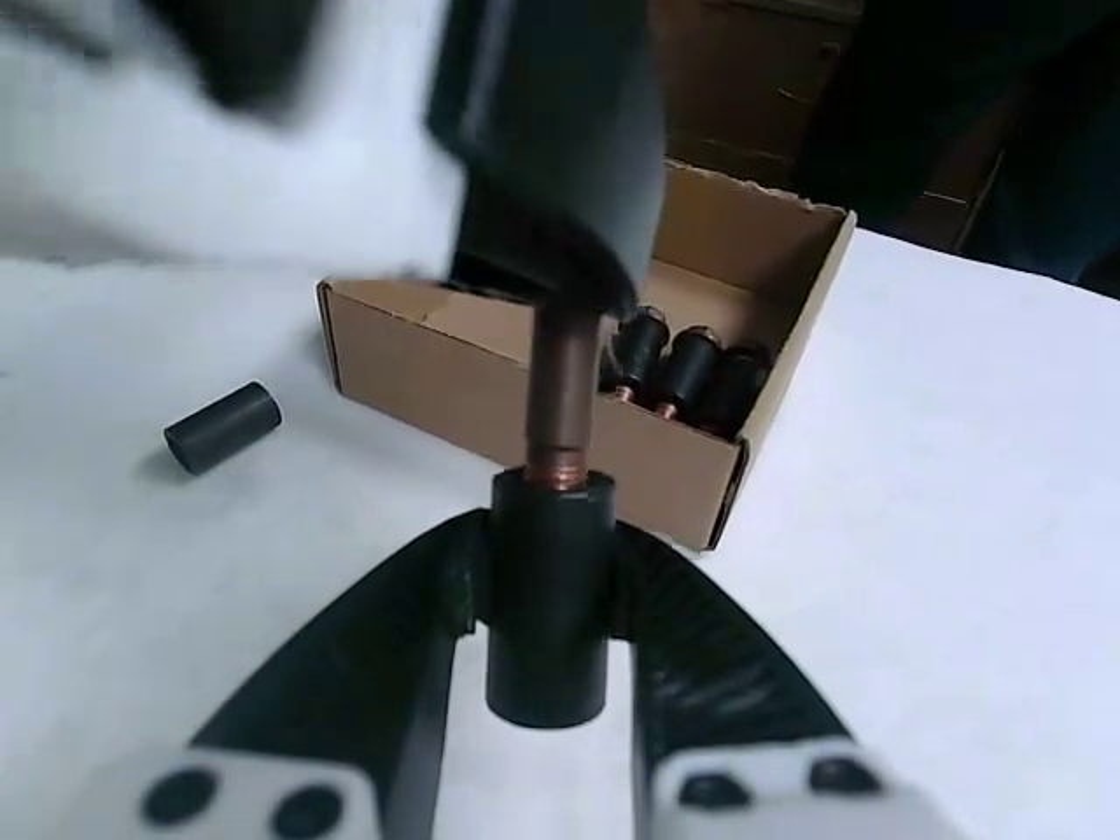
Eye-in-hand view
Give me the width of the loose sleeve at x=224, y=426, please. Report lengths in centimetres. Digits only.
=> 1.9
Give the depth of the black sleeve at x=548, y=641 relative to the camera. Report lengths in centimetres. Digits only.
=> 12.5
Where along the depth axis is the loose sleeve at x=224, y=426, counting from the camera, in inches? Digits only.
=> 10.6
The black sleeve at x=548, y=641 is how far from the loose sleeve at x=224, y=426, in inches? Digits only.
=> 7.4
